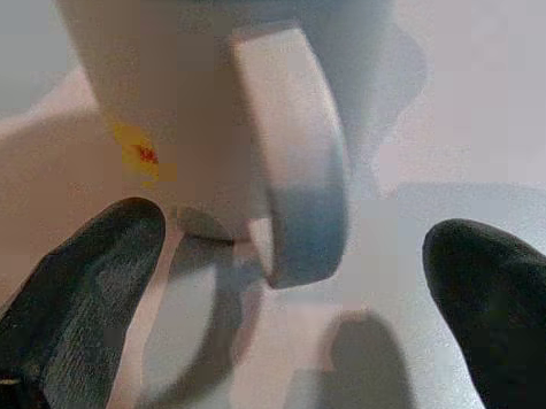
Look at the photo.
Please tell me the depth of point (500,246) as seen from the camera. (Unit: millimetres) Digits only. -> 84
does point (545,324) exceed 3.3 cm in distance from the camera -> yep
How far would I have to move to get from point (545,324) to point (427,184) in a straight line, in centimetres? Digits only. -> 7.9
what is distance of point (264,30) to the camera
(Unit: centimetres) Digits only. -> 7.5
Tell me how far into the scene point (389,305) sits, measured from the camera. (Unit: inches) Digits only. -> 4.8
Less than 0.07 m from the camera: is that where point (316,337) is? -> nope
